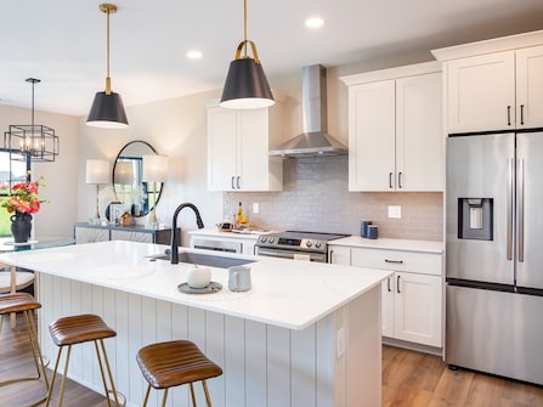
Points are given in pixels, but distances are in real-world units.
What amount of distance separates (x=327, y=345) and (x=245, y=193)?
3300 millimetres

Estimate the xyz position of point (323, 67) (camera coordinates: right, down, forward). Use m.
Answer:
(0.53, -1.40, 4.27)

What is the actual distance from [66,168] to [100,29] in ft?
13.3

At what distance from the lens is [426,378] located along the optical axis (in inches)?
121

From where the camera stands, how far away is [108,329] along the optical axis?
217 cm

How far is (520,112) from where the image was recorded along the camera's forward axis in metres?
3.03

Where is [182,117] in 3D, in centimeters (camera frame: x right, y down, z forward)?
(-121, -117, 548)

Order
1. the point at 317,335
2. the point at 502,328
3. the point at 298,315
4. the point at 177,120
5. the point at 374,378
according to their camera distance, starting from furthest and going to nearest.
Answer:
the point at 177,120, the point at 502,328, the point at 374,378, the point at 317,335, the point at 298,315

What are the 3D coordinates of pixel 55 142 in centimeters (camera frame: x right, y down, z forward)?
(-352, -99, 644)

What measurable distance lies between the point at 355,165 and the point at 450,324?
1.58 meters

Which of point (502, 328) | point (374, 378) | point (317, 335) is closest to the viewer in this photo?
point (317, 335)

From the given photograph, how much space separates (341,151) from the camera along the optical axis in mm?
3988

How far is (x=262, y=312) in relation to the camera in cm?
153

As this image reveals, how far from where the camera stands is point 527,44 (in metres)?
2.97

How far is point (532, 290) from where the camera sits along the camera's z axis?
2923 millimetres

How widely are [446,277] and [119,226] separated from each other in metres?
4.18

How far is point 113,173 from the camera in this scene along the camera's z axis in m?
6.20

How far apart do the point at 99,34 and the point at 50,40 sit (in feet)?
1.60

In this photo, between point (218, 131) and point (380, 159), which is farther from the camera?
point (218, 131)

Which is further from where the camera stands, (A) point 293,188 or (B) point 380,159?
(A) point 293,188

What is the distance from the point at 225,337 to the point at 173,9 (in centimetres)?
227

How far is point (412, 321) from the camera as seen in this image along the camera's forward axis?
3.45 metres

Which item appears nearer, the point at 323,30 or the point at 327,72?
the point at 323,30
